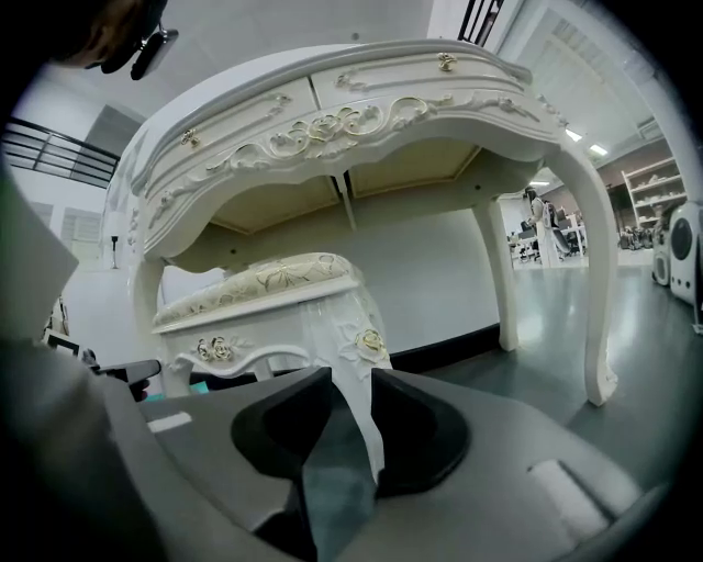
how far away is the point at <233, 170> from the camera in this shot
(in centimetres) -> 14.8 centimetres
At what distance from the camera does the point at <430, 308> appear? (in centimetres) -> 53.1 centimetres
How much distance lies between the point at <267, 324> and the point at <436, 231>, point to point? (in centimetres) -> 56.2 centimetres
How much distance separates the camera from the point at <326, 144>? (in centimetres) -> 13.9 centimetres
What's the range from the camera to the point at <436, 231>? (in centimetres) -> 51.0 centimetres
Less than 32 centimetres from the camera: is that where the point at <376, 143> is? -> yep
